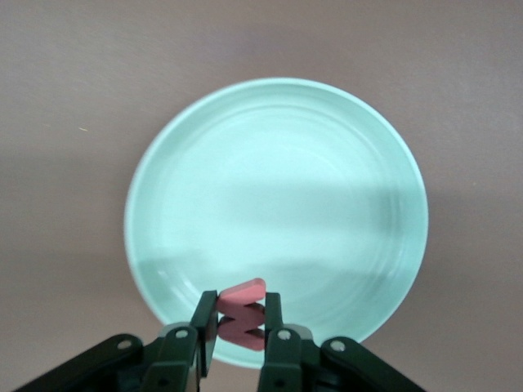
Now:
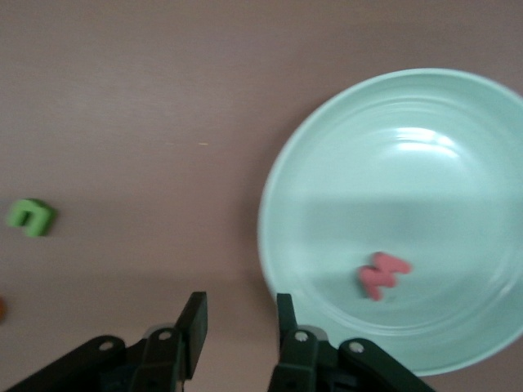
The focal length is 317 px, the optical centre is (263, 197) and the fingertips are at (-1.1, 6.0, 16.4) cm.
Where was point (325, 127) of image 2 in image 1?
[199, 122]
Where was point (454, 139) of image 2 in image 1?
[323, 139]
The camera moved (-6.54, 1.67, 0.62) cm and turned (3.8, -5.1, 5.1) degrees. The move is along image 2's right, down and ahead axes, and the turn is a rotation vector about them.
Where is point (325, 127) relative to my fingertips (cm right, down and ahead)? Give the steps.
Same point in image 1: (199, 122)
Lens distortion: small
Corrected for the turn = (199, 122) rotated by (-3.8, 5.1, -5.1) degrees = (223, 149)
Parallax in x = 223 - 325 = -102 px
Pixels from centre = 223 - 263 = -40 px
Depth = (focal length * move right - pixels from centre * move ahead) / parallax = (317 * (-6.54) - (-40) * 0.62) / (-102) = (-2073.18 - (-24.8)) / (-102) = -2048.38 / (-102) = 20.1 cm
Right of the camera = (x - centre x) * depth / focal length = (325 - 263) * 20.1 / 317 = 3.9 cm
Down from the camera = (y - centre y) * depth / focal length = (127 - 197) * 20.1 / 317 = -4.4 cm
Offset = (right, down, depth) - fingertips = (3.9, -4.4, 20.1) - (-1.1, 6.0, 16.4) = (5.0, -10.4, 3.7) cm
Between the fingers? no
